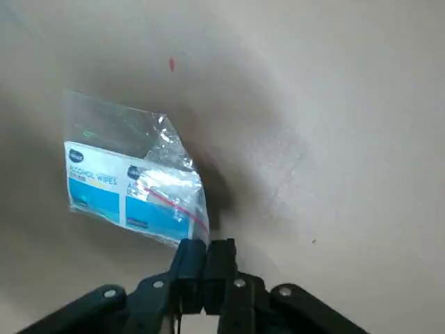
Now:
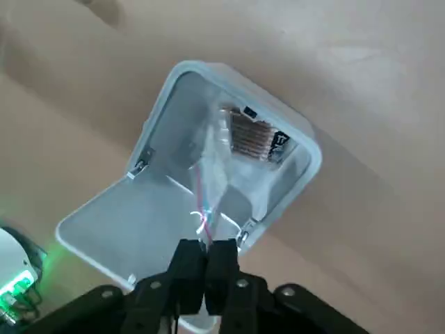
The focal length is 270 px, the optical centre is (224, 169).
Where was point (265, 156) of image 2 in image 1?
out of view
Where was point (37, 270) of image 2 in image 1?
out of view
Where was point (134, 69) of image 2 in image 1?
out of view
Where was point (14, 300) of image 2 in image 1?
out of view
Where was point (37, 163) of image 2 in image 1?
out of view
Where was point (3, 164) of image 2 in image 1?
out of view
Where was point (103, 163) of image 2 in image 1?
out of view
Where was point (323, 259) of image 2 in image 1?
out of view
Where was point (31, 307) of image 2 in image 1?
out of view
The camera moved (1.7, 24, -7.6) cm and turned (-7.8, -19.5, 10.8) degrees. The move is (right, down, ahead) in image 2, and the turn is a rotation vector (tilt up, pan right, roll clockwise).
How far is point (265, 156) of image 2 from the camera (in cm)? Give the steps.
Match in image 1: out of view, so can't triangulate
Depth by eye ≈ 33.5 cm
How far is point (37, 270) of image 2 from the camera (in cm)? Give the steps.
Match in image 1: out of view, so can't triangulate
Depth by eye ≈ 57.4 cm
